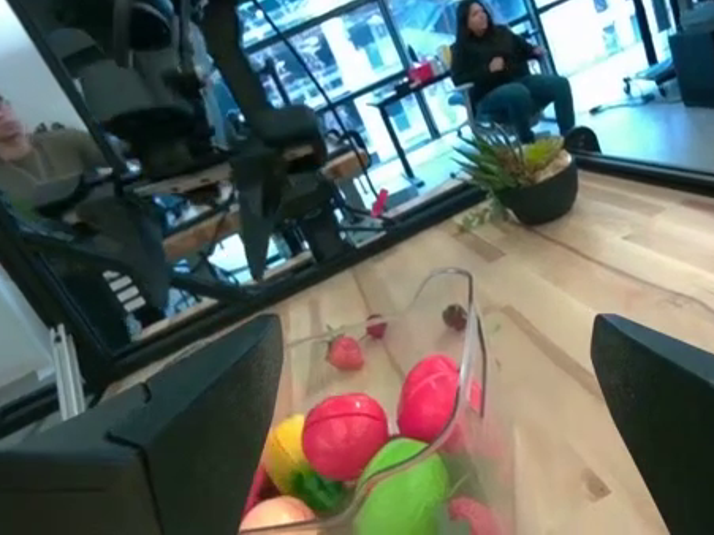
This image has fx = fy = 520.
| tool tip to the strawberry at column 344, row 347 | 40.4 cm |
